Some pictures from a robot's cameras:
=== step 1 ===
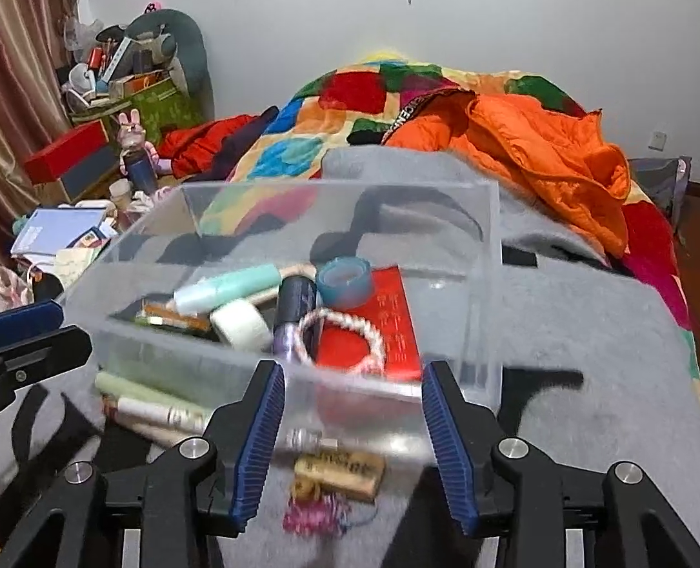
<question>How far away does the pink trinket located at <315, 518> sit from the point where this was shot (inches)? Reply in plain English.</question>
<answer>About 6.3 inches.</answer>
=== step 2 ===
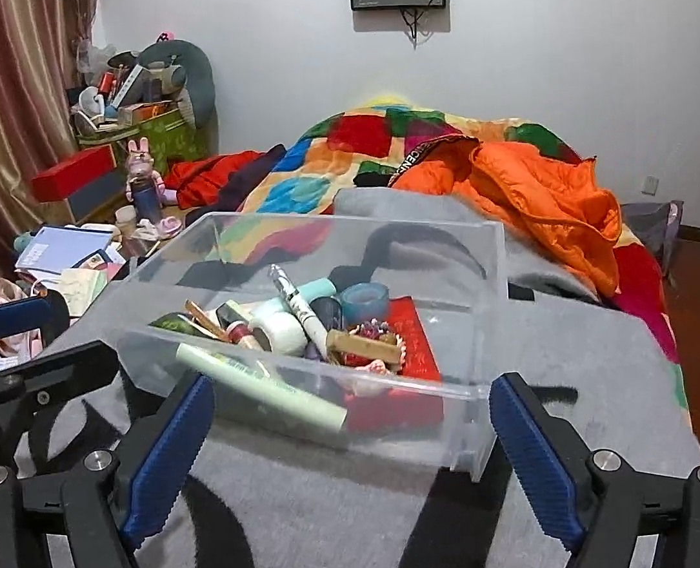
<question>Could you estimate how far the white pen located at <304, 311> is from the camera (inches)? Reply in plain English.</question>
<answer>It's roughly 10.5 inches from the lens.</answer>
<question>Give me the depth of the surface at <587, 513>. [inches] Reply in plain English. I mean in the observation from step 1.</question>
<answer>I'd estimate 2.4 inches.</answer>
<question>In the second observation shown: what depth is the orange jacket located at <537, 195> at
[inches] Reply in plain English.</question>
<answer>Roughly 19.1 inches.</answer>
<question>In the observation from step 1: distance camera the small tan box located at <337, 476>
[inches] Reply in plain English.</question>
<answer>It's about 6.7 inches away.</answer>
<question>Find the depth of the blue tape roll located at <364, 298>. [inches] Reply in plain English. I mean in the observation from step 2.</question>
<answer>Depth: 11.7 inches.</answer>
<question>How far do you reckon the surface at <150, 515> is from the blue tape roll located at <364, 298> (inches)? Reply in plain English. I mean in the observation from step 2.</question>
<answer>They're about 9.4 inches apart.</answer>
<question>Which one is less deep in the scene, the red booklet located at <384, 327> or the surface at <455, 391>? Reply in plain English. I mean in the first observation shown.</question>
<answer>Going with the surface at <455, 391>.</answer>
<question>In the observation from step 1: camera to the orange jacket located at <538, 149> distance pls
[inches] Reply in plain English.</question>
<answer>Somewhere near 17.2 inches.</answer>
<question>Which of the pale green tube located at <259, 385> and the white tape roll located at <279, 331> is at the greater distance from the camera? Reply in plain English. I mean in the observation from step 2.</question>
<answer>The white tape roll, by depth.</answer>
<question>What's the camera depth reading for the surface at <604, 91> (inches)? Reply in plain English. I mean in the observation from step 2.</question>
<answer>Its depth is about 52.2 inches.</answer>
